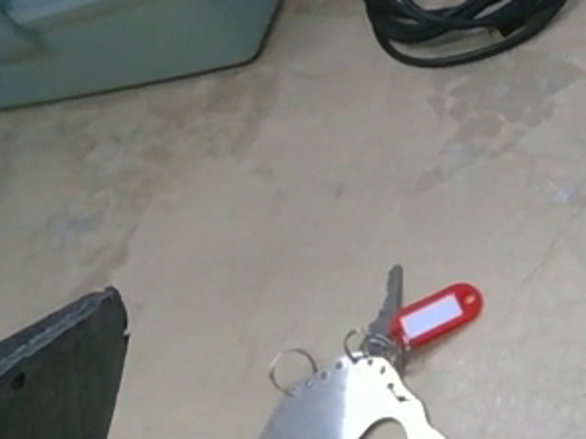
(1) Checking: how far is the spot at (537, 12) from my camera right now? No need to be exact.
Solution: 0.50 meters
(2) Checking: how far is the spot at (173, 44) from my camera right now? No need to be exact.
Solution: 0.64 meters
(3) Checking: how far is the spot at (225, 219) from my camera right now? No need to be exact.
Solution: 0.57 meters
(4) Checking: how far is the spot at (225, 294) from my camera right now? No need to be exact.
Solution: 0.54 meters
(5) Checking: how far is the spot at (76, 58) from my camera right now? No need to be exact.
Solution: 0.70 meters
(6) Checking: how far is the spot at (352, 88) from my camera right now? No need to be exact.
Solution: 0.57 meters
